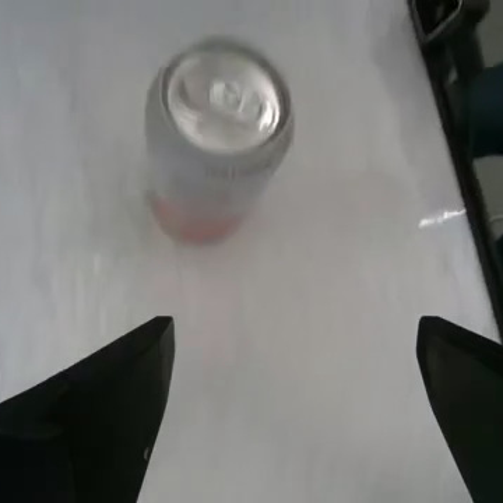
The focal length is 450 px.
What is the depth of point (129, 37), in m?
0.313
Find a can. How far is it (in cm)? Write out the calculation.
Position in the image: (217, 109)
Opposite edges: (147, 140), (291, 140)
Span in the image = 291 − 147 = 144 px
Physical span ≈ 6.3 cm
Distance = focal length × physical span / span in the image = 450 × 6.3 / 144 = 19.7 cm
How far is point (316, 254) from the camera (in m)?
0.312
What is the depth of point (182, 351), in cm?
27.9
